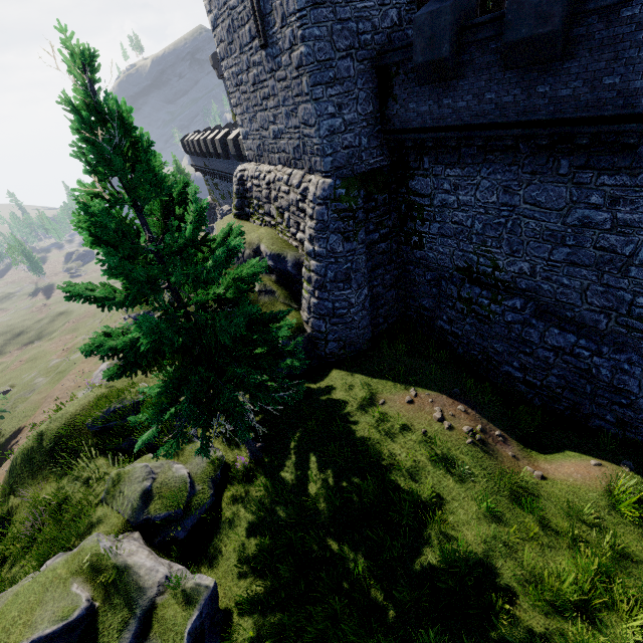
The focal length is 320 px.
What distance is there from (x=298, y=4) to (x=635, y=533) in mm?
17962

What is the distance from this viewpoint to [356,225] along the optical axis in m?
13.7

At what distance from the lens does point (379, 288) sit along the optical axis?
16.2 metres

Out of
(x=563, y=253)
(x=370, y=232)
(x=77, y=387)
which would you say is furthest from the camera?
(x=77, y=387)

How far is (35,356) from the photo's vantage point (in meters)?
60.8

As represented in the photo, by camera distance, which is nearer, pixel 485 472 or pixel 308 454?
pixel 485 472

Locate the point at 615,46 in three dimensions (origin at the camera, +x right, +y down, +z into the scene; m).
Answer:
(6.69, -6.26, 7.32)

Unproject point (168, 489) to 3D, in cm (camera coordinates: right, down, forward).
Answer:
(-530, 582, 1112)

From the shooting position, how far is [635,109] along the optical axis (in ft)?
24.6

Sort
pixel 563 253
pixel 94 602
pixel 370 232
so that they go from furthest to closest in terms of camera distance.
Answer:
pixel 370 232 → pixel 563 253 → pixel 94 602

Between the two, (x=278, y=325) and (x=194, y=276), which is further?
(x=278, y=325)

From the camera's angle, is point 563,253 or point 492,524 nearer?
point 492,524

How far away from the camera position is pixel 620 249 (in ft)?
30.7

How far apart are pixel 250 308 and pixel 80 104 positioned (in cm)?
525

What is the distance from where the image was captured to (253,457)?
1248cm

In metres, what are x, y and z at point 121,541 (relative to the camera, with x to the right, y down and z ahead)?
(-6.02, 6.60, 9.66)

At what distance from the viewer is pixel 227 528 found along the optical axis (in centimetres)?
1070

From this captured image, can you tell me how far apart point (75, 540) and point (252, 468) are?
5722 mm

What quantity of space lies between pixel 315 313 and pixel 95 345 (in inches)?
349

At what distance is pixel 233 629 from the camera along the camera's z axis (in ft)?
26.8

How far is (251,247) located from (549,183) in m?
13.7

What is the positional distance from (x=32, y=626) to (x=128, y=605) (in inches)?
77.2

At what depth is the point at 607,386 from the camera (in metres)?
10.7
